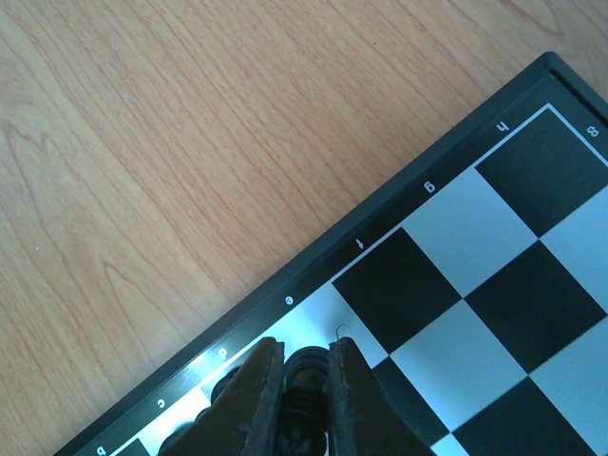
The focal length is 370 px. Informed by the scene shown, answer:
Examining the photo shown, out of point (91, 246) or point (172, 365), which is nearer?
point (172, 365)

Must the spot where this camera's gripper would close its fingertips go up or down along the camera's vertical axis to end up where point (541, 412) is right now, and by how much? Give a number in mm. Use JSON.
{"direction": "down", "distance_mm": 26}

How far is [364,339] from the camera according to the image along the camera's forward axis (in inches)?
5.06

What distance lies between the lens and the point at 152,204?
163 mm

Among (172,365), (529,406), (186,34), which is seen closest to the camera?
(529,406)

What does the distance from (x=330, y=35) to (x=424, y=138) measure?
0.192 feet

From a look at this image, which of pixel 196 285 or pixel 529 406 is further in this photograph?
pixel 196 285

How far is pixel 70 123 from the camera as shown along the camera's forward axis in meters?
0.171

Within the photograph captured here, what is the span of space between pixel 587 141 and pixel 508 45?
5.0 centimetres

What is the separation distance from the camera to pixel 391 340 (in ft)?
0.417

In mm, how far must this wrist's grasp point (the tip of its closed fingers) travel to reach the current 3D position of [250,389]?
35

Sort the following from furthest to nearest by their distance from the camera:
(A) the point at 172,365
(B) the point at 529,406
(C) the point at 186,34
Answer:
(C) the point at 186,34, (A) the point at 172,365, (B) the point at 529,406

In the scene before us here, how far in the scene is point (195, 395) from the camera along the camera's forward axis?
137 mm

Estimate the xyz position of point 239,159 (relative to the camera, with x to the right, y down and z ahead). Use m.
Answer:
(-0.027, -0.029, 0.158)

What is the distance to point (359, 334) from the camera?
12.9 cm

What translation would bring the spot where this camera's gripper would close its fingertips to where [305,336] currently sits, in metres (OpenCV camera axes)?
(-0.001, 0.005, 0.037)

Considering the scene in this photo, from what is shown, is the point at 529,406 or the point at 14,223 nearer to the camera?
the point at 529,406

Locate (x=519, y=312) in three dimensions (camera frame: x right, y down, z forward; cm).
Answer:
(7.1, 2.8, 12.1)

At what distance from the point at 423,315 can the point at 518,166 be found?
0.060m

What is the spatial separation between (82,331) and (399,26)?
18.9 cm

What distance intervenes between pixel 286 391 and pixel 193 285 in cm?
8.1

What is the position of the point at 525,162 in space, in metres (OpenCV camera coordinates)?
(0.074, -0.022, 0.124)

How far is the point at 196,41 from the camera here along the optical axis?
0.164m

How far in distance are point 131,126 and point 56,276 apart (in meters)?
0.076

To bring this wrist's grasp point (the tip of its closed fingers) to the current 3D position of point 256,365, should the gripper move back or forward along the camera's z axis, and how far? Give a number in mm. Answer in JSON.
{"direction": "back", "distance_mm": 23}

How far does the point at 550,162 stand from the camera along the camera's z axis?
123mm

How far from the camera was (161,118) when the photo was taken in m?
0.164
